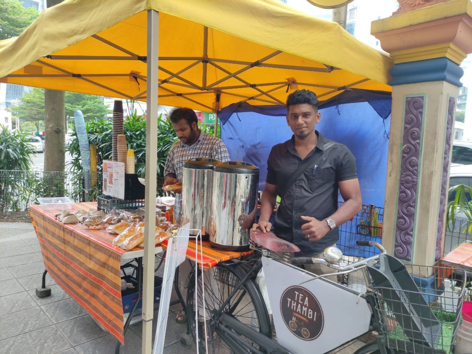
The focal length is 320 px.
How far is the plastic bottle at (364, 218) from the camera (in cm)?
380.1
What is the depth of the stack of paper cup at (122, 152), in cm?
306.4
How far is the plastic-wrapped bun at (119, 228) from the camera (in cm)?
269.1
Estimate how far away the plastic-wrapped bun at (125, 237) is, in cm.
244.9
